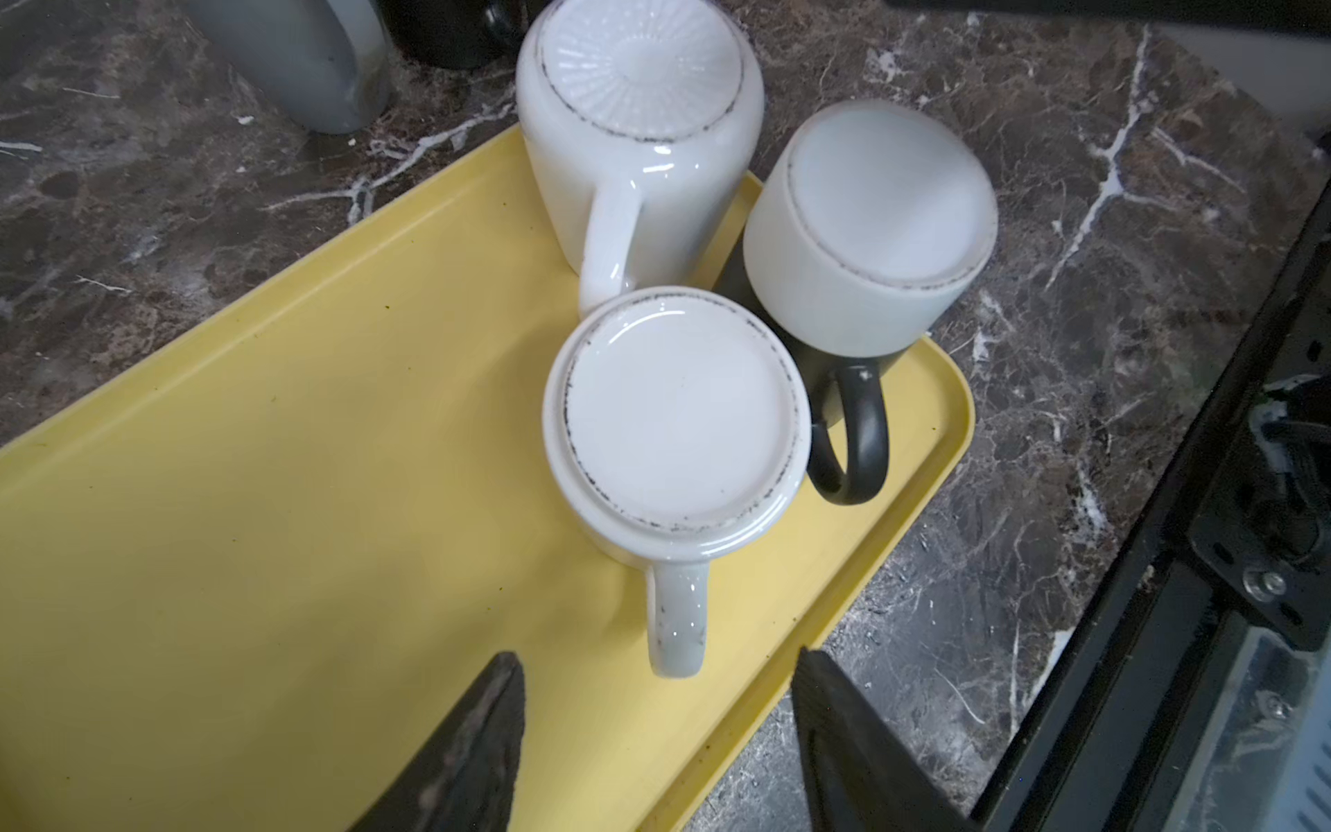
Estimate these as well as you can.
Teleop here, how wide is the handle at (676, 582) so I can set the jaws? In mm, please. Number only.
17
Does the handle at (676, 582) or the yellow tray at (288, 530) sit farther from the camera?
yellow tray
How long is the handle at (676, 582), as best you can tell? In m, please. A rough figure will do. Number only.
0.03
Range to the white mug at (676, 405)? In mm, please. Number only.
139
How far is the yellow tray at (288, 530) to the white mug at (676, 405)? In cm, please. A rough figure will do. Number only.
17
